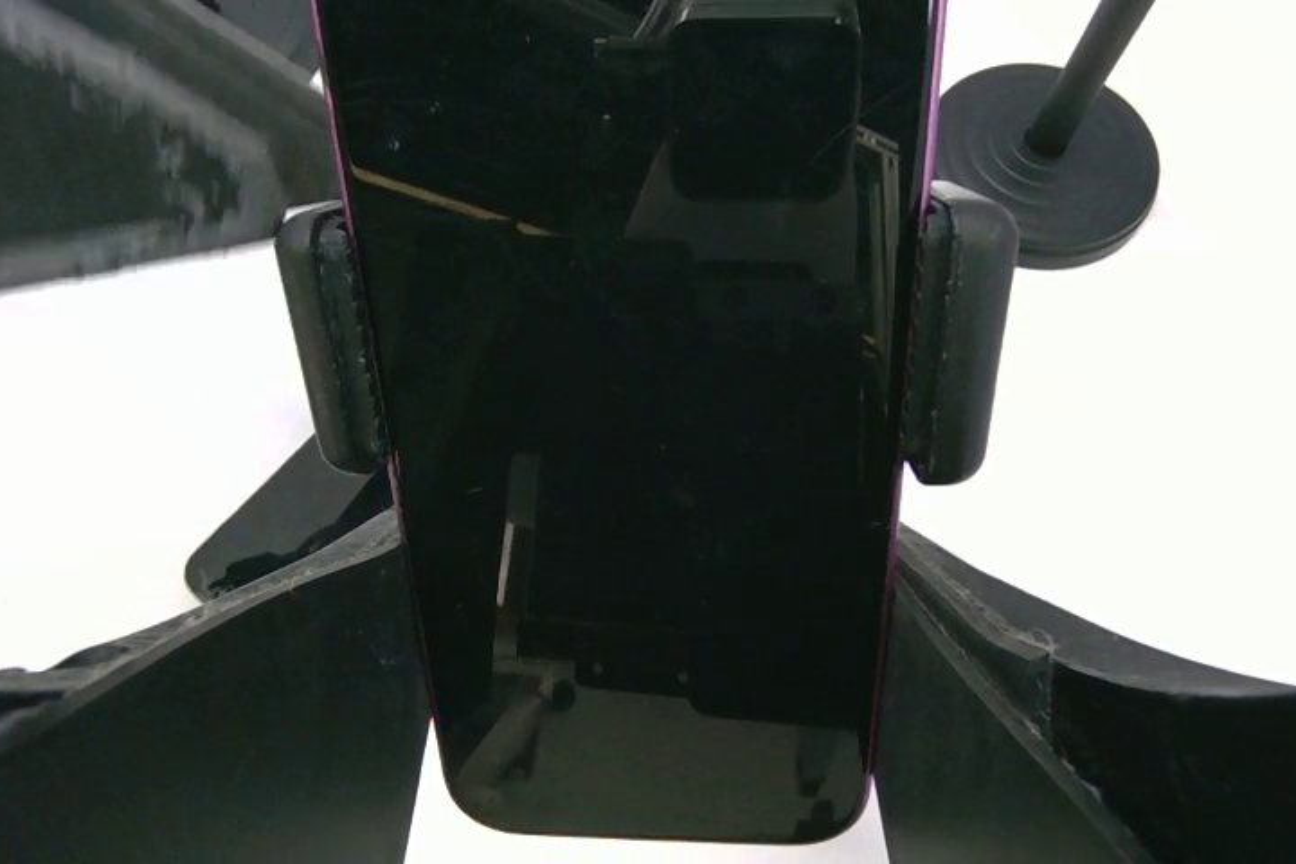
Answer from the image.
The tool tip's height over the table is 16.4 cm.
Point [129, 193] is 23.6 cm above the table.
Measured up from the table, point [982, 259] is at 23.8 cm.
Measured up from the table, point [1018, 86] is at 1.7 cm.
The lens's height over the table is 30.9 cm.
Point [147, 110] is 24.1 cm above the table.
